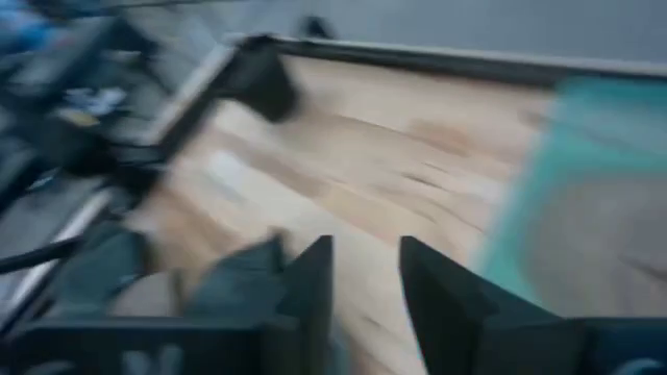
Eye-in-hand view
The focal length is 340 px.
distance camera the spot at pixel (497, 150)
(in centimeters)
Around 34.9 centimeters.

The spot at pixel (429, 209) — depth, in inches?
Around 13.9 inches.

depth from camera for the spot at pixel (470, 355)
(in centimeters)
Around 6.2 centimeters.

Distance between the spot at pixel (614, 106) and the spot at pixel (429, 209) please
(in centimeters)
Around 18.8 centimeters.

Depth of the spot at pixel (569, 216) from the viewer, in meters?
Around 0.280 meters.

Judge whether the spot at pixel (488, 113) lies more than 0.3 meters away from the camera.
Yes.

